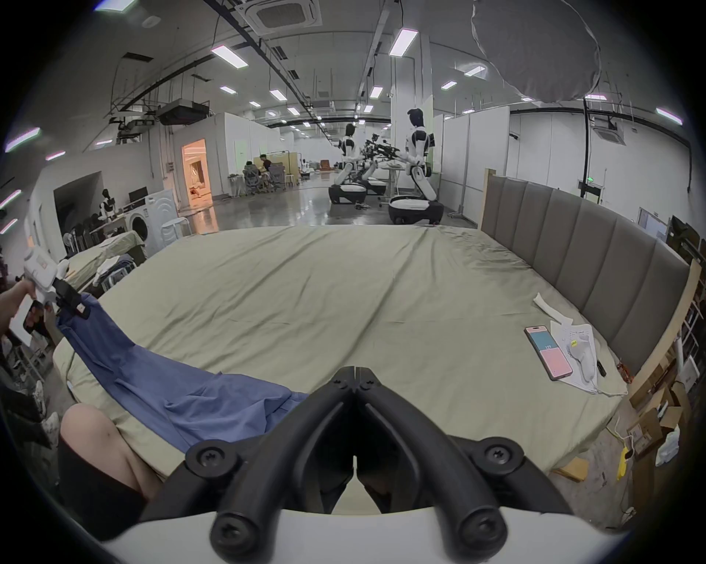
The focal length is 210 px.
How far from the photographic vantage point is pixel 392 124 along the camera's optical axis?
491.9 cm

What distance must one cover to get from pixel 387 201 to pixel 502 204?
11.829 feet

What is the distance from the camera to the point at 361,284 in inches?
23.23

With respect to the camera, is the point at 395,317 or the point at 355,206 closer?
the point at 395,317

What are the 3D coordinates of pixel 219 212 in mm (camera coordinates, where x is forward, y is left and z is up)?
(4393, 3348, 1757)

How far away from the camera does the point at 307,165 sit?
22.728 ft

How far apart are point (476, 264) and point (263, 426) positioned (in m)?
0.80

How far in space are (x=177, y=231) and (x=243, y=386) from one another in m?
2.77

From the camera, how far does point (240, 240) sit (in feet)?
3.13

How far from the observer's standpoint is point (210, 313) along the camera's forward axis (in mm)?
465

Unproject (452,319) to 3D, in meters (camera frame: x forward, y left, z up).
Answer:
(0.458, -0.237, -0.088)

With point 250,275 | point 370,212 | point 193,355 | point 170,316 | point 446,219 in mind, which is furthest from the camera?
point 370,212

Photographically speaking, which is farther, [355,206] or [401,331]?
[355,206]

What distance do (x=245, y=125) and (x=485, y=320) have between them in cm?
937.4

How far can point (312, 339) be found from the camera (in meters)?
0.41

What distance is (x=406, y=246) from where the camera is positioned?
2.766 feet

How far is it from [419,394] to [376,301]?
26.4 cm

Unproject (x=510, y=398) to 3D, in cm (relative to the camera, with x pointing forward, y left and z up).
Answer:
(26.5, -28.2, -20.8)

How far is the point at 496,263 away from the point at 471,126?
3142mm

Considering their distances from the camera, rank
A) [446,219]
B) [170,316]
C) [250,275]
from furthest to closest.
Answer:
[446,219] > [250,275] > [170,316]

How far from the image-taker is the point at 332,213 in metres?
3.40

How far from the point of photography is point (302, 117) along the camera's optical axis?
6.37m

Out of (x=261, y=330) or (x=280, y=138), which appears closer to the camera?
(x=261, y=330)
